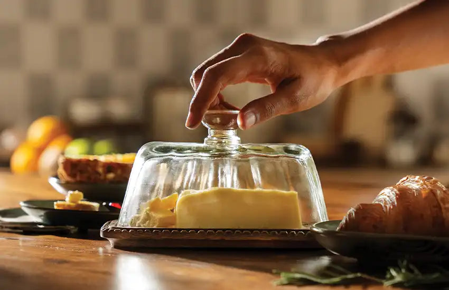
Prompt: So which is further, the butter block at [237, 209] or the slice of toast?
Response: the slice of toast

Prompt: What's the span of the butter block at [237, 209] along its longest direction? (in cm)
Response: 10.1 cm

Prompt: How big is the wooden tray base along its longest side? (in cm)
Response: 18.1 cm

